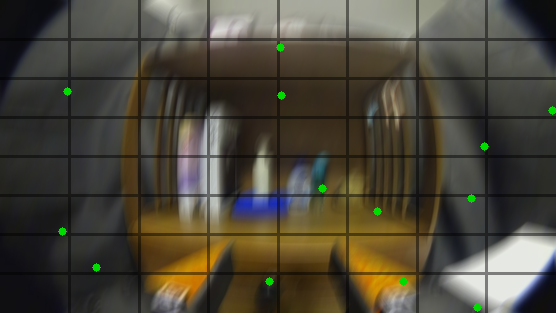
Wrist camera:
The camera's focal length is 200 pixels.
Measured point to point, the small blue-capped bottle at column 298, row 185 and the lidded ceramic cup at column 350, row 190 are 13.9 cm apart.
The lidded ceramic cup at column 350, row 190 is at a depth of 49.8 cm.
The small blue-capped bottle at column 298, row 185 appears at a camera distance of 49.6 cm.
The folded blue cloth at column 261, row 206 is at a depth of 45.0 cm.
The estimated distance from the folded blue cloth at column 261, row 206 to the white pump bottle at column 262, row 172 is 10.3 cm.
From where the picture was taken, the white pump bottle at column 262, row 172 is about 51.2 cm away.
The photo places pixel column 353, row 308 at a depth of 6.9 cm.
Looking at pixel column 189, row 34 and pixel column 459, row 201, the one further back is pixel column 189, row 34.
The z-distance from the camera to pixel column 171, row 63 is 34.0 cm.
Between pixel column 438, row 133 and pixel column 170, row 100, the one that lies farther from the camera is pixel column 170, row 100.
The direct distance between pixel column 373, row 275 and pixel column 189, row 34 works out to 163.4 cm.
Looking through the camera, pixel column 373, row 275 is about 8.8 cm away.
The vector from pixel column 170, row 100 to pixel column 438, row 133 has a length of 60.1 cm.
